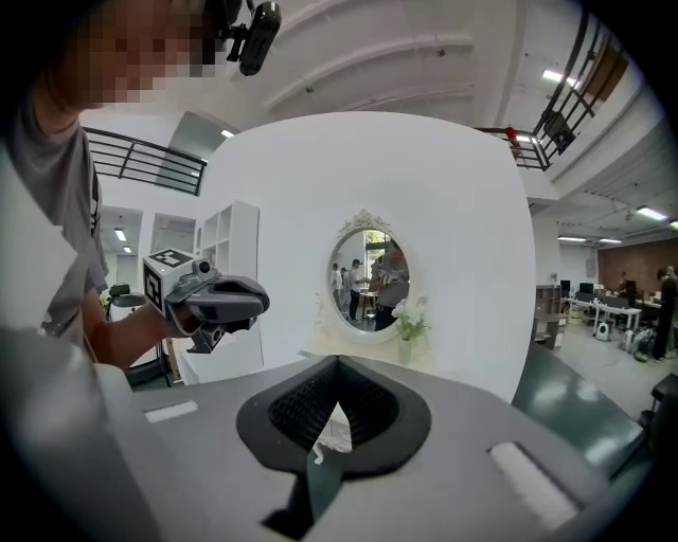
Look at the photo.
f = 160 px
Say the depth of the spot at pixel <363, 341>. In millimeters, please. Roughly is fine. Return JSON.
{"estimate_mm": 852}

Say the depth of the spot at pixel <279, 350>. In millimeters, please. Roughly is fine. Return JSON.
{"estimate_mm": 1200}

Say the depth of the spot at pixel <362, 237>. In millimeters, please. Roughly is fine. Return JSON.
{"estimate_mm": 865}

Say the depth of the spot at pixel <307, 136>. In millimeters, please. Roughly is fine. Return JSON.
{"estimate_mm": 1038}

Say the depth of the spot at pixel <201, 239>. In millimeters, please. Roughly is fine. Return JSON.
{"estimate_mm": 1427}

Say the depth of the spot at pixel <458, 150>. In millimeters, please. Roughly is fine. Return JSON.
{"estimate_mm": 600}

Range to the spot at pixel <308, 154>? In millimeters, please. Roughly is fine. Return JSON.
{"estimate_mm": 1027}

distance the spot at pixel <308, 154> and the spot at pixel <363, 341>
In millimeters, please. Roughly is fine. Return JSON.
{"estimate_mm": 1332}

